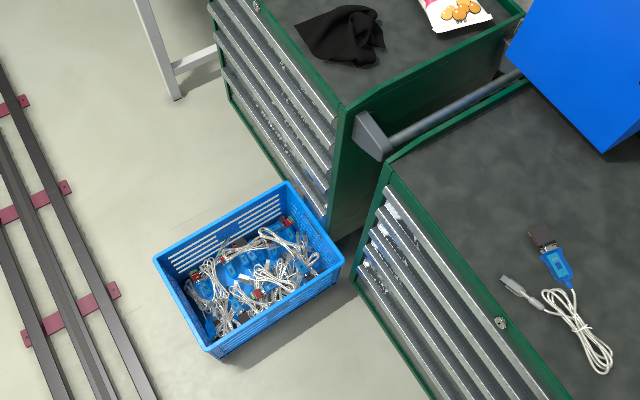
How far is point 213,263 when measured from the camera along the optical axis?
1647 millimetres

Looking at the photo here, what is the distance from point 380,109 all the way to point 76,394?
1.270 m

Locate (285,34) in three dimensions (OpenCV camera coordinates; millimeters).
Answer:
(-71, -342, 1035)

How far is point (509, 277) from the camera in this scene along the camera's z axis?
0.826m

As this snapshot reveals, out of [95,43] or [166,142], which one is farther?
[95,43]

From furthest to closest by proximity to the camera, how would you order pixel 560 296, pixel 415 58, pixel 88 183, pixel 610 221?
pixel 88 183 > pixel 415 58 > pixel 610 221 > pixel 560 296

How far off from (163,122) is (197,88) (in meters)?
0.203

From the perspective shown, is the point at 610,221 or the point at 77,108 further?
the point at 77,108

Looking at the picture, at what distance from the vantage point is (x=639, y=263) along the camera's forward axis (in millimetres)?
845

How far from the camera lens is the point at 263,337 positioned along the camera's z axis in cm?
162.4

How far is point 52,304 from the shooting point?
5.393ft

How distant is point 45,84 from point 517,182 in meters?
1.884

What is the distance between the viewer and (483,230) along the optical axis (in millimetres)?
860

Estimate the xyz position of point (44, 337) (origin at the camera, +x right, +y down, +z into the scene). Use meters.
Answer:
(-0.857, 0.428, 1.560)

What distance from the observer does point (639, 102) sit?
0.786 metres

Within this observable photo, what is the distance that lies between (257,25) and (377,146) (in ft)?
1.351

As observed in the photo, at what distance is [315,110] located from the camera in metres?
1.120

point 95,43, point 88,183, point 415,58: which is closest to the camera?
point 415,58

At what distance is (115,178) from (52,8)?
36.45 inches

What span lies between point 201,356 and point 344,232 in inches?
23.66

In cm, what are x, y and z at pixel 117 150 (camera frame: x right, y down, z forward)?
(-76.6, -18.7, 189.8)

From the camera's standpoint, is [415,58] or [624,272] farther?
[415,58]

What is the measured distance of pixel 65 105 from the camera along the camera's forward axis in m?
1.975
